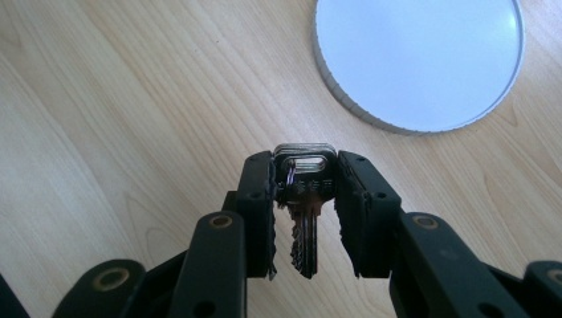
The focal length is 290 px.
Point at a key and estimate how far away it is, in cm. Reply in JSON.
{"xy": [305, 160], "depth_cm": 10.3}
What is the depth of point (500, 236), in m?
0.226
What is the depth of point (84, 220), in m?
0.209
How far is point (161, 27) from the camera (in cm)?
22.5
